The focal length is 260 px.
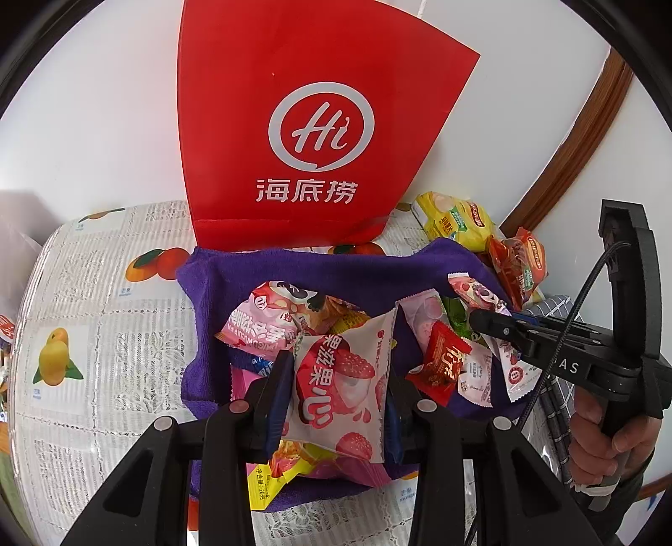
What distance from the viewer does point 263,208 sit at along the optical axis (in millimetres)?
232

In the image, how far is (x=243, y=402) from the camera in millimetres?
80

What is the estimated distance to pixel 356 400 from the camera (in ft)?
0.304

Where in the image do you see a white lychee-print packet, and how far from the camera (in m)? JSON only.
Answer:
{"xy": [341, 390], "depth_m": 0.095}

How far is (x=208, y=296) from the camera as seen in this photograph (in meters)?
0.200

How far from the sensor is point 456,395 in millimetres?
229

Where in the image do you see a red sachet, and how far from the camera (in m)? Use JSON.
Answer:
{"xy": [443, 359], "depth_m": 0.227}

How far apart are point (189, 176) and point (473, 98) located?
1.288ft

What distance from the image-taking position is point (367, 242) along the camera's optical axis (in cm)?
33.3

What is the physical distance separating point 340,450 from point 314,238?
240 mm

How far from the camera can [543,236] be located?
0.487 meters

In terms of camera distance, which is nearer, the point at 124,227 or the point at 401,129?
the point at 401,129

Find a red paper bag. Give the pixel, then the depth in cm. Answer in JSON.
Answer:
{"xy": [294, 126], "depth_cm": 16.5}

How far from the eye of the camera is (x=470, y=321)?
0.189 meters

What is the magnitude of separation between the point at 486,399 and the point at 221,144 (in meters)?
0.347

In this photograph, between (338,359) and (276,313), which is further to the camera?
(276,313)

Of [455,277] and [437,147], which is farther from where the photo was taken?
[437,147]

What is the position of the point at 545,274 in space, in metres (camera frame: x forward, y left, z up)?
(0.390, -0.436, 0.035)

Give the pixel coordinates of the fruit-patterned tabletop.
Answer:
(91, 301)

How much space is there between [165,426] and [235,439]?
0.025 m

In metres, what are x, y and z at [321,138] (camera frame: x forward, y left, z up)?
(0.179, 0.008, 0.122)

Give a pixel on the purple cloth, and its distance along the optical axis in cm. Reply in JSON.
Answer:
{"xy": [319, 273], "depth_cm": 25.8}
